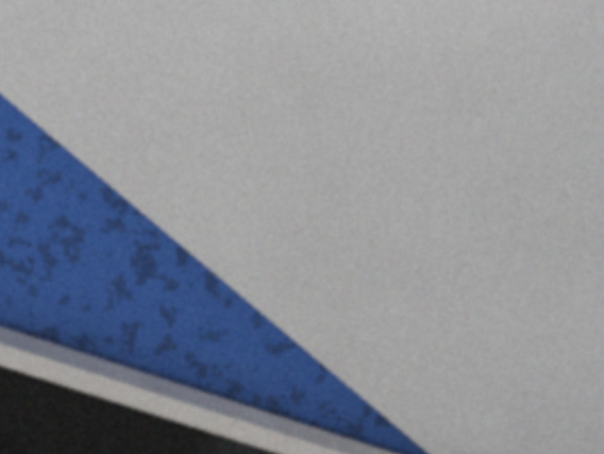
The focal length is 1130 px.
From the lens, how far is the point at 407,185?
0.483 feet

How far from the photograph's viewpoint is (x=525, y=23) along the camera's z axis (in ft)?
0.471

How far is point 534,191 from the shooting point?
15.0 cm

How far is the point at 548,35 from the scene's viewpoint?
14.4cm

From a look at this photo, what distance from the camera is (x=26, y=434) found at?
0.461 feet
